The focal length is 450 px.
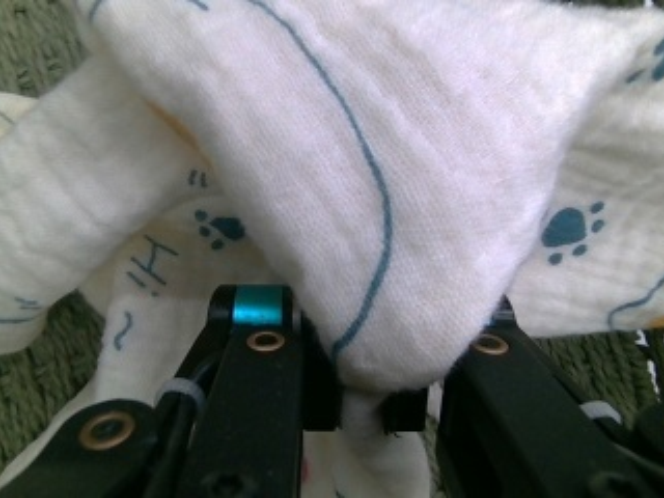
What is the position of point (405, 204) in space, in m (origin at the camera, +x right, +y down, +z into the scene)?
(0.011, -0.007, 0.071)

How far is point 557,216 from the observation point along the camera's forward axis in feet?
0.334

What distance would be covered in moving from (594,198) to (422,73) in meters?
0.055

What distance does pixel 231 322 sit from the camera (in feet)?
0.259

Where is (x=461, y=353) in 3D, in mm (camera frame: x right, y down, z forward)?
(20, 16, 72)

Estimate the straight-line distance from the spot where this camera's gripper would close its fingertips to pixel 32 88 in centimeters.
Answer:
11.4

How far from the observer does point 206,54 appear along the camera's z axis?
0.069 metres

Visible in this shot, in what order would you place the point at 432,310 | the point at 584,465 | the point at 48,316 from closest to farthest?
the point at 584,465 → the point at 432,310 → the point at 48,316

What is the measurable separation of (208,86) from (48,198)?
0.041m

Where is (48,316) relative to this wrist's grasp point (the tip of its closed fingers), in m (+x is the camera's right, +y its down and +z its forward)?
(-0.090, 0.013, 0.019)

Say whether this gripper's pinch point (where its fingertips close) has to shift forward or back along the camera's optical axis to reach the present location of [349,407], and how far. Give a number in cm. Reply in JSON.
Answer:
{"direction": "back", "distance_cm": 3.1}

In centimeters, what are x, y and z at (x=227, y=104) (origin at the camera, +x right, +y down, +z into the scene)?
(-1.6, -2.3, 6.9)

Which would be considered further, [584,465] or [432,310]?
[432,310]

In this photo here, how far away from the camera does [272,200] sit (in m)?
0.071

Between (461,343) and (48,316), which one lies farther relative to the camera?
(48,316)

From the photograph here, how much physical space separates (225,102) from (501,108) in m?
0.044

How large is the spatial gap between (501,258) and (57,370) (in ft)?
0.426

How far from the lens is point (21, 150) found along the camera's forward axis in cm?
8.4

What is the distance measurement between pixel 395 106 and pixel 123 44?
44 mm

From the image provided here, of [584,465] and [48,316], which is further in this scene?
[48,316]

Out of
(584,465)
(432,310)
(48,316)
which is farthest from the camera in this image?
(48,316)

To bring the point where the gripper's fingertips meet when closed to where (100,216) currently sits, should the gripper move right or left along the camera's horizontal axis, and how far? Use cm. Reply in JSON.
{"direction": "left", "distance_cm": 4.8}

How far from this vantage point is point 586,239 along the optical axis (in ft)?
0.344

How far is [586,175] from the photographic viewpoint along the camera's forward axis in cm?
9.8

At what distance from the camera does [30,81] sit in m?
0.134

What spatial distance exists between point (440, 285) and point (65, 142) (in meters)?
0.074

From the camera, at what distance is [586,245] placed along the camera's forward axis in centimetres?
10.6
